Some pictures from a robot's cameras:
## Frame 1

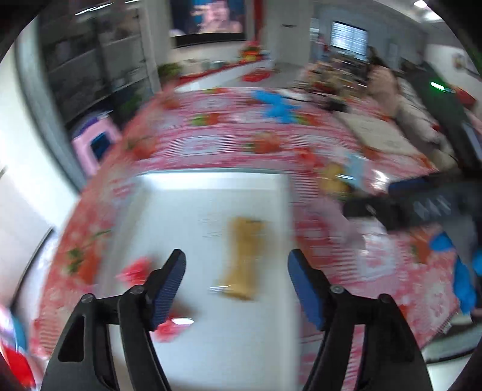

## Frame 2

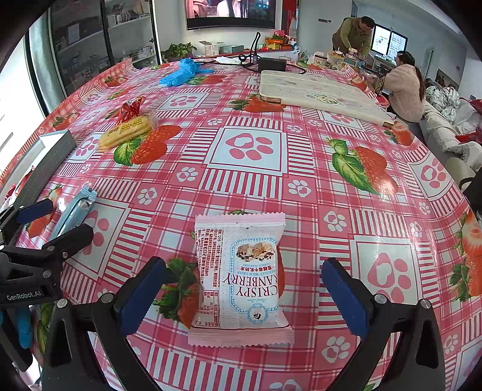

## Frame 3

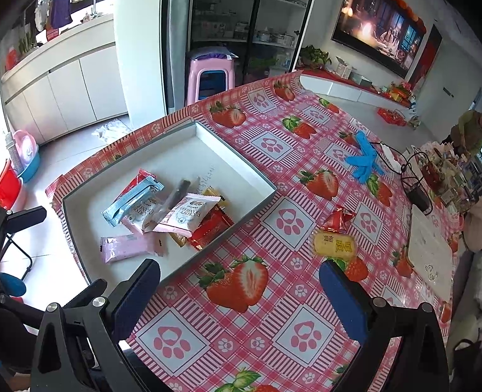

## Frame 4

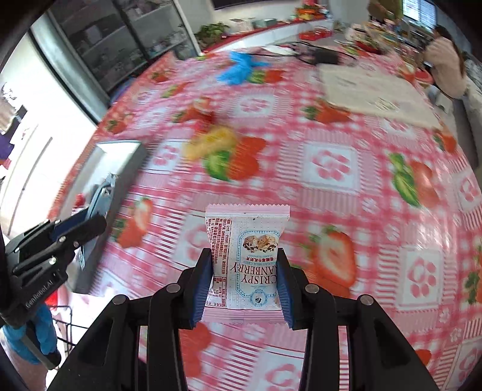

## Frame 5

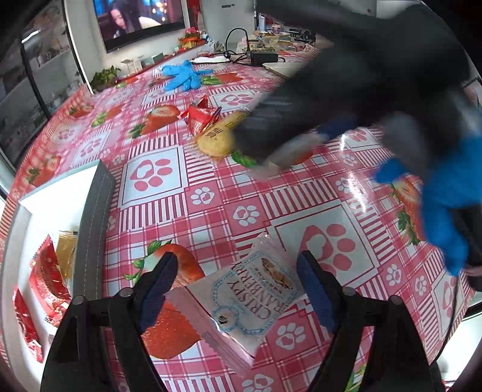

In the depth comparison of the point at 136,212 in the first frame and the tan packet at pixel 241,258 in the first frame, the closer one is the tan packet at pixel 241,258 in the first frame.
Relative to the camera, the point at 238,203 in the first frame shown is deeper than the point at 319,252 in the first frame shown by 4.5 cm.
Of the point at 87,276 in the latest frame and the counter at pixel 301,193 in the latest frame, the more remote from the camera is the counter at pixel 301,193 in the latest frame.
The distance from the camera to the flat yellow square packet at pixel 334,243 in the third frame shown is 26.7 cm.
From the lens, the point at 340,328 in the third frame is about 20.5 cm away.
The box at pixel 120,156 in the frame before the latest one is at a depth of 32.1 cm.
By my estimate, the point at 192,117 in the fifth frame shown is 18.4 cm from the camera.
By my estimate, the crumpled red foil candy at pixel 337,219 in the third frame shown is 27.7 cm from the camera.
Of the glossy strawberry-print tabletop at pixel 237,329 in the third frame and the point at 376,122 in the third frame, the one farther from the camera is the point at 376,122 in the third frame.
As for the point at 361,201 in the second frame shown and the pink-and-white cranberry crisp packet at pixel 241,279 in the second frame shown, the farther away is the point at 361,201 in the second frame shown.
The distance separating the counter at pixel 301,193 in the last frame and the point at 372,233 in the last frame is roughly 7.3 cm.
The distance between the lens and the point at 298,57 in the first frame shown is 336.8 cm.
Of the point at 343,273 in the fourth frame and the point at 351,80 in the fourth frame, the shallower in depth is the point at 343,273 in the fourth frame.
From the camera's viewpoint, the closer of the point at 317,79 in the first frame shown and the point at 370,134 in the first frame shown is the point at 370,134 in the first frame shown.
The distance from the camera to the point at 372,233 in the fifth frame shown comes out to 12.3 cm.
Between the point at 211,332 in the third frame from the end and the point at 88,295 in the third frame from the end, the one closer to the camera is the point at 88,295 in the third frame from the end.
